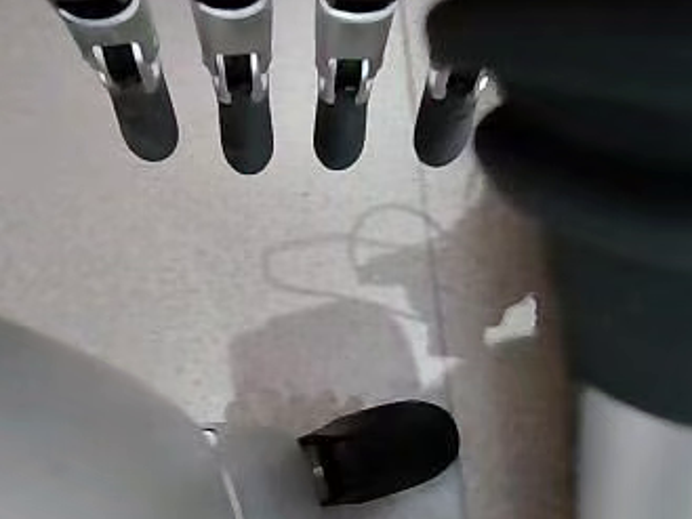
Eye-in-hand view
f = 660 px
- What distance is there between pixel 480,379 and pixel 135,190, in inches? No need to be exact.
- As the crow flies, pixel 480,379 to pixel 135,190 is 13 inches.
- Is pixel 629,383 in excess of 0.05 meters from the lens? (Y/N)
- Y.
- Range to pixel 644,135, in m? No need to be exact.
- Measured from the camera, pixel 644,135 is 0.07 meters away.
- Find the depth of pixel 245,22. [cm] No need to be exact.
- Looking through the camera, pixel 245,22 is about 15 centimeters away.
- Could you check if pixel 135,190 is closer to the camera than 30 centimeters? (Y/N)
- N.
